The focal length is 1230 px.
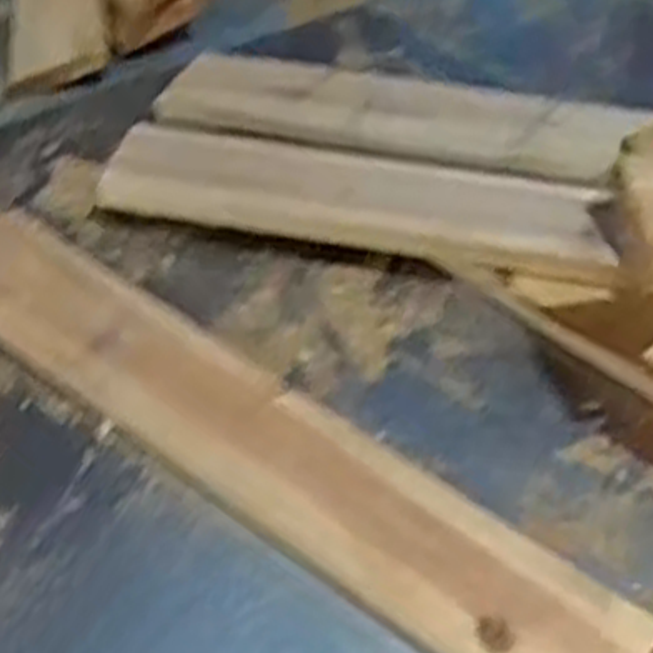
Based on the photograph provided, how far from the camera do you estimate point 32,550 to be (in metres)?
0.720

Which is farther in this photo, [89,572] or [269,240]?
[269,240]

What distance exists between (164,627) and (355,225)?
0.332 metres

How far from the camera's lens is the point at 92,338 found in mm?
804

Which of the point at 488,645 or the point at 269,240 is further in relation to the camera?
the point at 269,240

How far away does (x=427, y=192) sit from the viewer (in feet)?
2.941

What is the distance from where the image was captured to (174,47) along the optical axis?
44.85 inches

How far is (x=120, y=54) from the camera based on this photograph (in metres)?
1.100

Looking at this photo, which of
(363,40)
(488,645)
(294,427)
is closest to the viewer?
(488,645)

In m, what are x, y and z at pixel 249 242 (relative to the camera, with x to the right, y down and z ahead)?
(-0.057, -0.062, 0.902)

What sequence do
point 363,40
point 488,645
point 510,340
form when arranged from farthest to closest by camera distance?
point 363,40 > point 510,340 > point 488,645

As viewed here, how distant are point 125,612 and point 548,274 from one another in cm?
36.4

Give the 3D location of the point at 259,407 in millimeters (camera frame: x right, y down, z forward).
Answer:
(-42, 50, 767)

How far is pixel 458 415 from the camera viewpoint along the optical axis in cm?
78.8

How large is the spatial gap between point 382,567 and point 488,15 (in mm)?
662

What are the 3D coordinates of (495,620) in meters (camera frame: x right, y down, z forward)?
(0.089, 0.154, 0.651)

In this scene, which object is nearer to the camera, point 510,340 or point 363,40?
point 510,340

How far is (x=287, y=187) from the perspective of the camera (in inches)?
35.76

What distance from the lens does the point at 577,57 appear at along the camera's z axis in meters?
1.088

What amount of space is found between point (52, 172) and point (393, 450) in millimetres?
419

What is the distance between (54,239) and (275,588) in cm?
33.6

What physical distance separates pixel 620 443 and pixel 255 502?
0.747 feet

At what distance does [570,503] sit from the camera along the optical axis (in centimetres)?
73.0
